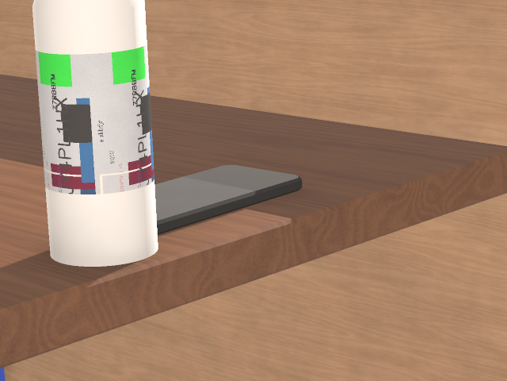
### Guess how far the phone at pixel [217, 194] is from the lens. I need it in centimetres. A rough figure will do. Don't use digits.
ninety-one centimetres

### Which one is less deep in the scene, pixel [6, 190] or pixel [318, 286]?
pixel [6, 190]

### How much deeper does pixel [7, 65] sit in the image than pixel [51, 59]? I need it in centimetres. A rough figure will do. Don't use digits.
one hundred nine centimetres

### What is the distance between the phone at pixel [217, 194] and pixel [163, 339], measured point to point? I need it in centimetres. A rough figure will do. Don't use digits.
eighty-seven centimetres

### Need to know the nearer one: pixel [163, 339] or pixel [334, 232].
pixel [334, 232]

